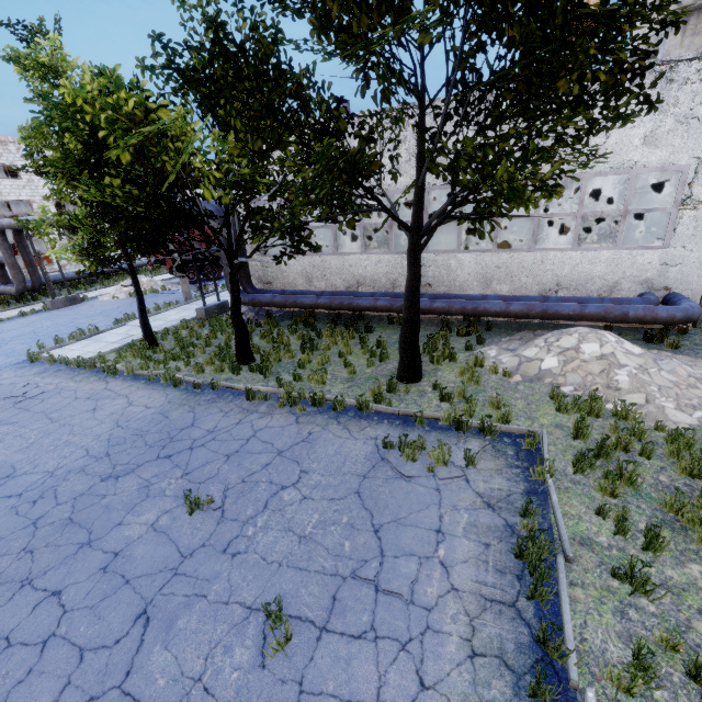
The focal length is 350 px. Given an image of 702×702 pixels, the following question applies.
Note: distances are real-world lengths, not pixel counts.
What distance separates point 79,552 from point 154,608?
1.88m

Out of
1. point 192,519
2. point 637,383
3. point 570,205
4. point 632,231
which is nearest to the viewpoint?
point 192,519

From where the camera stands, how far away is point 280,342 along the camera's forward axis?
13.3m

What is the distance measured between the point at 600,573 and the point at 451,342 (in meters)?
8.45

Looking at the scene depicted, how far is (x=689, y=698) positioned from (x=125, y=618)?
20.8ft

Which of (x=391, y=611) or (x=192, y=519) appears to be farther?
(x=192, y=519)

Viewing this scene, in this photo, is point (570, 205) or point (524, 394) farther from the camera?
point (570, 205)

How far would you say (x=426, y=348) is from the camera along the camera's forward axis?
37.5 ft

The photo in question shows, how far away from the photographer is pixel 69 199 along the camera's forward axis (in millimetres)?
10969

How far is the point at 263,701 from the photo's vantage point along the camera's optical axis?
3656mm

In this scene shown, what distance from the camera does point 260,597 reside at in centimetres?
465

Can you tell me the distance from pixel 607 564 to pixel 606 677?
58.7 inches

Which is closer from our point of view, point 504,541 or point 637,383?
point 504,541

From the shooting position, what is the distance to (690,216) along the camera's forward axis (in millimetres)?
11008

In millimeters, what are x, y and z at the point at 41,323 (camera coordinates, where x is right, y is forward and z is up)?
(-16773, 19000, 1514)

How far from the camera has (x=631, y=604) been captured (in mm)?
4266

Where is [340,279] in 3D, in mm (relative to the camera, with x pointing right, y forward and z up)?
(-483, 16266, 3329)

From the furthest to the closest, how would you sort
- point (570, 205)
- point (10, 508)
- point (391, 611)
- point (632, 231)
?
point (570, 205) → point (632, 231) → point (10, 508) → point (391, 611)

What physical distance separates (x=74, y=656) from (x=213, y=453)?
12.1ft

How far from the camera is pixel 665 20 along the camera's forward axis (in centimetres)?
654

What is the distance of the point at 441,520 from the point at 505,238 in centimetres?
1219

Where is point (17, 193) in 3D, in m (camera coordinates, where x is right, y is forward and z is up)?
(-26.27, 27.61, 12.38)

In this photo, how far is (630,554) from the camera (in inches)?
191
